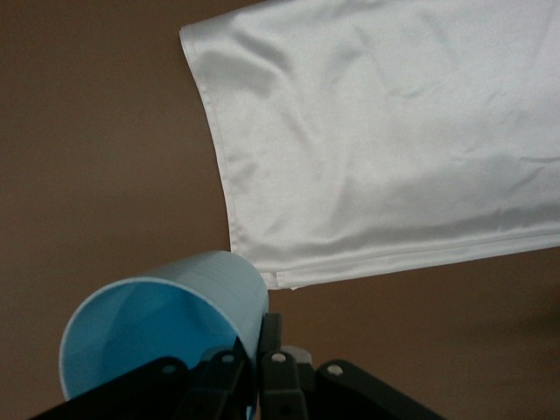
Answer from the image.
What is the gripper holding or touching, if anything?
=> The gripper is at the rim of a light blue cup and appears to be gripping it.
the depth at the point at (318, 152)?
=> About 16.7 inches
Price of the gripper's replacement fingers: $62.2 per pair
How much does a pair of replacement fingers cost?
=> A pair of replacement fingers costs $62.2.
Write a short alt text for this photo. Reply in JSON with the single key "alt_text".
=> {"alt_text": "A black gripper at the rim of a tilted light blue cup, with a shiny white cloth on a brown surface"}
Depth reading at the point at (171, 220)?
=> About 18.4 inches
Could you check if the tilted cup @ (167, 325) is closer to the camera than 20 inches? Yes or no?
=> Yes
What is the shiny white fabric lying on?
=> The white fabric is lying on a plain brown surface.
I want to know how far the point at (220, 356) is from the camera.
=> About 4.7 inches
